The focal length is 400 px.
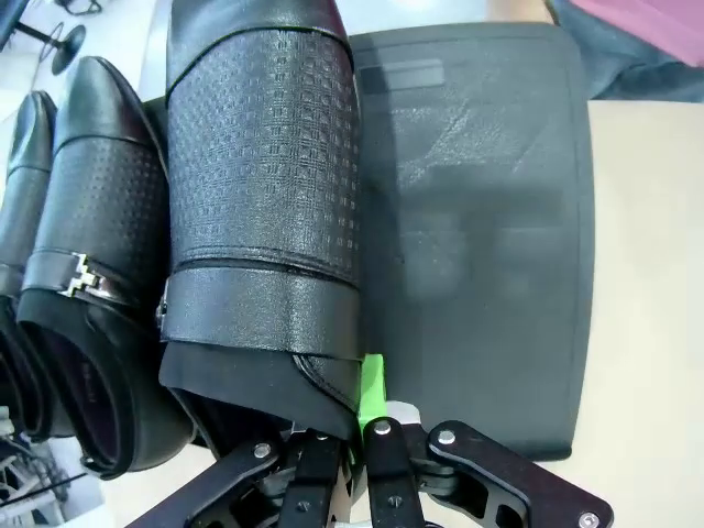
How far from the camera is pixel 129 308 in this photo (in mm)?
184

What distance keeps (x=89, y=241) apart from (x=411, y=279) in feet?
0.56

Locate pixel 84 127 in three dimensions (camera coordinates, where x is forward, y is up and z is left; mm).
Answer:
(191, 86, 162)

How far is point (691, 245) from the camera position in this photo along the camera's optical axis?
0.777 ft

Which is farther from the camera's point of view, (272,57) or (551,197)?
(551,197)

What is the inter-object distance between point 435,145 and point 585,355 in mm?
140

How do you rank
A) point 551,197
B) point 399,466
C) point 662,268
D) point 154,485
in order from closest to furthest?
1. point 399,466
2. point 551,197
3. point 662,268
4. point 154,485

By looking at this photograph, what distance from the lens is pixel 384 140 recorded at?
19.6 centimetres

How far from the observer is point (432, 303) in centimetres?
20.9

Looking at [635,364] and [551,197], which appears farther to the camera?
[635,364]

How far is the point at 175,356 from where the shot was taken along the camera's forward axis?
0.10 metres

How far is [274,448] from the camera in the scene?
100mm

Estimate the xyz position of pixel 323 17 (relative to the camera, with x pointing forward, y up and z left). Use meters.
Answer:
(0.117, 0.086, 0.010)

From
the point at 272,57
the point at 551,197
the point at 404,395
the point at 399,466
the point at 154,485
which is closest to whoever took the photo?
the point at 399,466

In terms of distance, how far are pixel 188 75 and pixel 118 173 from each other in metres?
0.10

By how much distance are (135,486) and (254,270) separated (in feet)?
1.44

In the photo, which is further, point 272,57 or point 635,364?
point 635,364

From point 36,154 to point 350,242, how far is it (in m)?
0.26

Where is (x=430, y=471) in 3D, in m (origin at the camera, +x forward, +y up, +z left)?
(0.096, -0.054, -0.020)

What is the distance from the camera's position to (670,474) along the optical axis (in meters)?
0.23

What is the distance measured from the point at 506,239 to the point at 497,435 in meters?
0.12

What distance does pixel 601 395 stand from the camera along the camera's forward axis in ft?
0.84

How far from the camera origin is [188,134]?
0.12 metres
